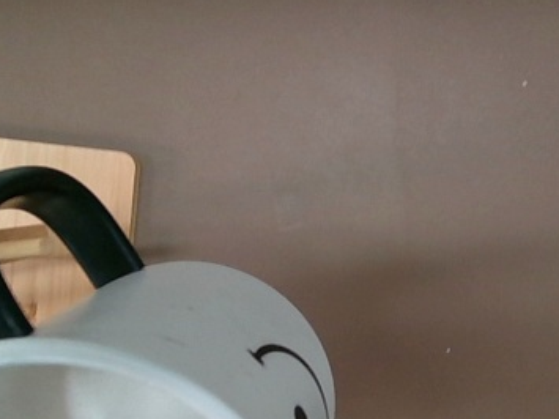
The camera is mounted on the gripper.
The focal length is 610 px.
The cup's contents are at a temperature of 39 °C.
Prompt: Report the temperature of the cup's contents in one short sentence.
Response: The cup's contents are at 39 °C.

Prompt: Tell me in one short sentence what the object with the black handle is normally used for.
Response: It is normally used for holding drinks.

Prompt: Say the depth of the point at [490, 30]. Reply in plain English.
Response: It's roughly 18.9 in from the lens.

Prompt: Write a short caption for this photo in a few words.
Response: White cup beside a wooden object

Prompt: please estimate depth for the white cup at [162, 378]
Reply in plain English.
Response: Estimated at 4.4 in.

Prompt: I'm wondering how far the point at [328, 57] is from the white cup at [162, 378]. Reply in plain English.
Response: Roughly 16.4 in in a straight line.

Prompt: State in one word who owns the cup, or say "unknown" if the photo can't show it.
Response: Unknown

